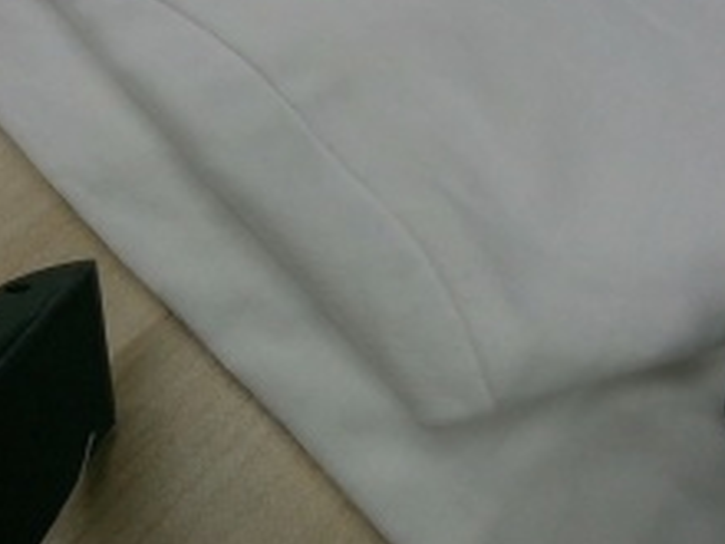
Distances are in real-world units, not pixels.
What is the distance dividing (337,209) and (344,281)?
1.3 cm

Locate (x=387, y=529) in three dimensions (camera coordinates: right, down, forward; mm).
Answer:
(3, 34, 97)

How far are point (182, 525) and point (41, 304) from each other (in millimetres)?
37

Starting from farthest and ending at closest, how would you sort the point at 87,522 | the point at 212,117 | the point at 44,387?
the point at 212,117 → the point at 87,522 → the point at 44,387

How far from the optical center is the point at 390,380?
0.347ft

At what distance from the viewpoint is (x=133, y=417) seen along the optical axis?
10.2 centimetres

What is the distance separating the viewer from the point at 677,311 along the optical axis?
0.305 feet

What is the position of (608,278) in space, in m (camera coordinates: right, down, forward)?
(0.037, 0.001, 0.108)

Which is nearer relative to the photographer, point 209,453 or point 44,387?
point 44,387

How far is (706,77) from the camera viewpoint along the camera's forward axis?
12.8 cm

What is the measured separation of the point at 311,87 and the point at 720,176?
0.230ft

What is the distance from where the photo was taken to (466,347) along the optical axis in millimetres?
104

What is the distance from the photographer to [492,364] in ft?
0.340

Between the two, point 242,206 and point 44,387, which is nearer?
point 44,387

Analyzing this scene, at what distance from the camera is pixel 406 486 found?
0.330 feet

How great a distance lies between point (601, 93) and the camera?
12.5 cm

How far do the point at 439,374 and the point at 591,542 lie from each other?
0.102ft

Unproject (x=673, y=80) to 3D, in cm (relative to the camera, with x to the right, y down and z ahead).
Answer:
(5.6, -3.5, 12.8)

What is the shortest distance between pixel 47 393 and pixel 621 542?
0.077m

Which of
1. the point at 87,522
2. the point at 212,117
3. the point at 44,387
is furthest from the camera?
the point at 212,117

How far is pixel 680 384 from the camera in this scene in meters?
0.094

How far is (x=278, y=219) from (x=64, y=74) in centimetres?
5.5
